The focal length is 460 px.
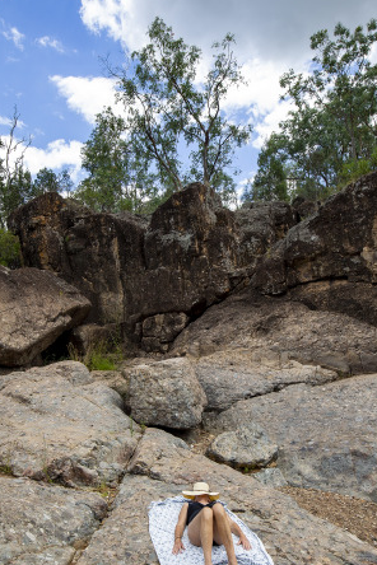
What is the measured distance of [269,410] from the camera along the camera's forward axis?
614 centimetres

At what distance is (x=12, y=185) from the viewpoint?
22509mm

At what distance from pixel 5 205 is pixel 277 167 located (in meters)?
15.7

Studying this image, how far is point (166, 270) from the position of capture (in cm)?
1013

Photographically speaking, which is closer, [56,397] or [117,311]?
[56,397]

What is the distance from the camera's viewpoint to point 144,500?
3.72m

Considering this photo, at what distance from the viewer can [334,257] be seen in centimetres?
872

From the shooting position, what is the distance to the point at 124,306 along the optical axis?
10.4 m

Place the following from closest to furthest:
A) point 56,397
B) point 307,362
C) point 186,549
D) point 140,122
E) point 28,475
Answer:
point 186,549 → point 28,475 → point 56,397 → point 307,362 → point 140,122

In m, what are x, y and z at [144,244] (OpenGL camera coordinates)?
(-1.00, 0.80, -10.55)

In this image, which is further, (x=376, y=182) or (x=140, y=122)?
(x=140, y=122)

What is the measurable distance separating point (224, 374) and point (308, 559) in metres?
4.09

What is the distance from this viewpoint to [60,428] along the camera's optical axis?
16.8 ft

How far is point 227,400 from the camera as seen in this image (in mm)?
6534

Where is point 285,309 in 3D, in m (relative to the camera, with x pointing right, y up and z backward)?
(1.77, -0.54, -8.69)

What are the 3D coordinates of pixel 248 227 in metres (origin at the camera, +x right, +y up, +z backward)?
(1.29, 1.15, -10.60)

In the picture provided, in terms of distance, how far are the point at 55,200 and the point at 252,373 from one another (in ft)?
23.2

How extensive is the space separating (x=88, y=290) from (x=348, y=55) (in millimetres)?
18380

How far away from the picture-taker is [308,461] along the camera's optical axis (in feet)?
16.7

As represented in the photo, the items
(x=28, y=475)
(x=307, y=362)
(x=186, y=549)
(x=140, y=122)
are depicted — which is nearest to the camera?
(x=186, y=549)

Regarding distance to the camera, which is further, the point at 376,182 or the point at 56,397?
the point at 376,182

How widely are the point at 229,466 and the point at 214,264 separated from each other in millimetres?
5432

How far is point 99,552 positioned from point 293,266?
7044 mm
